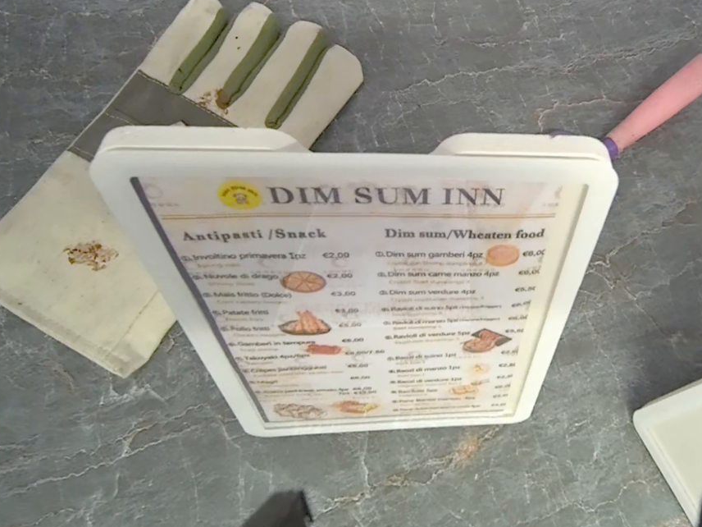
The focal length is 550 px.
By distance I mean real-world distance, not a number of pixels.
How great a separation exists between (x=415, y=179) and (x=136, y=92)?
32.6 centimetres

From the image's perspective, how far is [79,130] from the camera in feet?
1.47

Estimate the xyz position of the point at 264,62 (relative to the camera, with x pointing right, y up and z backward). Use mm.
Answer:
(-61, 145, -441)

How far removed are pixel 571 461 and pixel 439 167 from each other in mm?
244

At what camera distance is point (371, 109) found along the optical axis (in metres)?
0.43

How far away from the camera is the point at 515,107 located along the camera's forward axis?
0.42m

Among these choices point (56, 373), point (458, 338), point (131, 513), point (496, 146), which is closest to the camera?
point (496, 146)

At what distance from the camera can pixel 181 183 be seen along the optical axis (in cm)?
19.3

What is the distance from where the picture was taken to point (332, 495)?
35.2 centimetres

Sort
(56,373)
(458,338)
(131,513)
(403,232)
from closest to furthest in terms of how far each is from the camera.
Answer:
(403,232), (458,338), (131,513), (56,373)

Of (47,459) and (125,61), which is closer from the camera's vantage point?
(47,459)

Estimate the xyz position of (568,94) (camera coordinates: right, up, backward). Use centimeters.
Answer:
(17.8, 13.0, -41.8)

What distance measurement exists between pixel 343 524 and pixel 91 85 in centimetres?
34.1

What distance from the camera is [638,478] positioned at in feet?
1.08

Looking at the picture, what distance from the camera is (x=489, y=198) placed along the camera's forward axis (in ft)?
0.61

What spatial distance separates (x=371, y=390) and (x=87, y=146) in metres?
0.27

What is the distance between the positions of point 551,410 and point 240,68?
12.70 inches

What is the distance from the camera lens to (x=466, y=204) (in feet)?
0.62

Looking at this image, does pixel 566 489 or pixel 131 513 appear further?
pixel 131 513

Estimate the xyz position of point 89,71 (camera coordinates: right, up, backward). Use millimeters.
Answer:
(-185, 137, -463)

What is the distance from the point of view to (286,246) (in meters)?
0.21

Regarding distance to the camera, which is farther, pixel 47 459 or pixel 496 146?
pixel 47 459

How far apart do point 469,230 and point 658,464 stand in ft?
0.76
